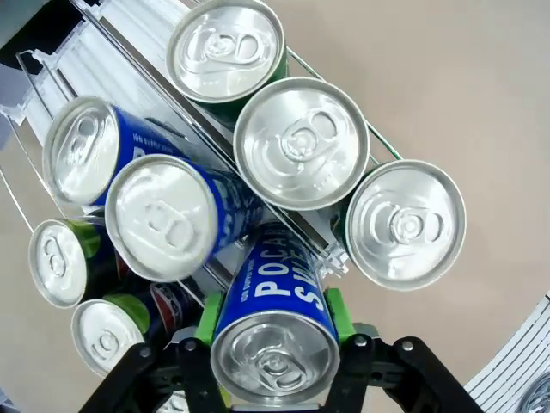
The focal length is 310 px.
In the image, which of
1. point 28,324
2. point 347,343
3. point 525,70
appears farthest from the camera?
point 28,324

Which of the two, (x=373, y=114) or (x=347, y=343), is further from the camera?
(x=373, y=114)

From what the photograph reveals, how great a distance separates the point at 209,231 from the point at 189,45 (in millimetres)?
81

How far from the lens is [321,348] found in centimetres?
10.2

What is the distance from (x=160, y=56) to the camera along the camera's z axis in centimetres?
25.3

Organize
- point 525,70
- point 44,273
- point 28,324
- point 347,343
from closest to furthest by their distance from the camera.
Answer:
point 347,343, point 44,273, point 525,70, point 28,324

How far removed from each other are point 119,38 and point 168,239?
0.863 ft

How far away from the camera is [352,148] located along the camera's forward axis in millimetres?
116

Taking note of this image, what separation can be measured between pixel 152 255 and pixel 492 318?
32.5cm

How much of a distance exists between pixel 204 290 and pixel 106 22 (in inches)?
11.71

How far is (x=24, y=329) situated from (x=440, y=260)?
0.465m

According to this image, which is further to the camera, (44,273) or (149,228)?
(44,273)

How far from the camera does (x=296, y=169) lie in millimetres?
116

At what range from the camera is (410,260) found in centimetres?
11.5

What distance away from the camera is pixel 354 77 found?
0.815ft

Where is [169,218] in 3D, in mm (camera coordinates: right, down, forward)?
(-40, 4, 111)

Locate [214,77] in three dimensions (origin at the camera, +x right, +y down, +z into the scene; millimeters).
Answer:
(-25, -54, 118)

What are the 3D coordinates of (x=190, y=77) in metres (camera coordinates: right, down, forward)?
(-0.036, -0.056, 0.120)

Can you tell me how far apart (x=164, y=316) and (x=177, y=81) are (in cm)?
13.2

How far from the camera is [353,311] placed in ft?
0.858

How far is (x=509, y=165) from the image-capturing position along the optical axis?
0.798ft

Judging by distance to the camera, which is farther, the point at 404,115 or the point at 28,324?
the point at 28,324

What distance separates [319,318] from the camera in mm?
102
